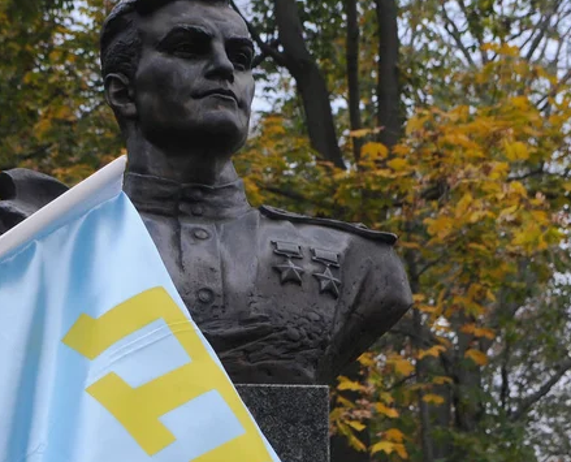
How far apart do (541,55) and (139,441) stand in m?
14.1

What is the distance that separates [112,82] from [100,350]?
5.08 feet

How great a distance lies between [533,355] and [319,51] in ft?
24.9

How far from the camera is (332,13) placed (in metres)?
10.9

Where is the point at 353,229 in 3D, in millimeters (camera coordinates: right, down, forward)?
(192, -4, 3471)

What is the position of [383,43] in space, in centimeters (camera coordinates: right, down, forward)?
(76, -147, 955)

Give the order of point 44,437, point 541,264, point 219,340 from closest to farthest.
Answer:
1. point 44,437
2. point 219,340
3. point 541,264

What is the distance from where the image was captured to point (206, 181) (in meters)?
3.43

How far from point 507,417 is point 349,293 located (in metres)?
10.3

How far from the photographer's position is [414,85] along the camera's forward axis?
10492 mm

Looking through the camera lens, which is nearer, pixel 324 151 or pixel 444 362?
pixel 324 151

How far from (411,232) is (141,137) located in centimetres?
536

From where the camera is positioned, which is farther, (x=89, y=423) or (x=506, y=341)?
(x=506, y=341)

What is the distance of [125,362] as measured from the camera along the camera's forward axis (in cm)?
203

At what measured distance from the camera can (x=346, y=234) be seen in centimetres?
347

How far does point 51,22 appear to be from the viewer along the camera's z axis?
9.89 m

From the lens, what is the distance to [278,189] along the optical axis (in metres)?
8.49

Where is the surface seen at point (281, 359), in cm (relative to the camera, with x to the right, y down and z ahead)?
(-1, 34, 322)

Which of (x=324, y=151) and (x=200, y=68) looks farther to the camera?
(x=324, y=151)

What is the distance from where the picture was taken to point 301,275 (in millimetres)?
3289

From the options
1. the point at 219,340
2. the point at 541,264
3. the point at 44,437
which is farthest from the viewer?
the point at 541,264

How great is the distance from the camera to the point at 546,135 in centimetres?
815

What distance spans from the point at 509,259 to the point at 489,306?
593 cm
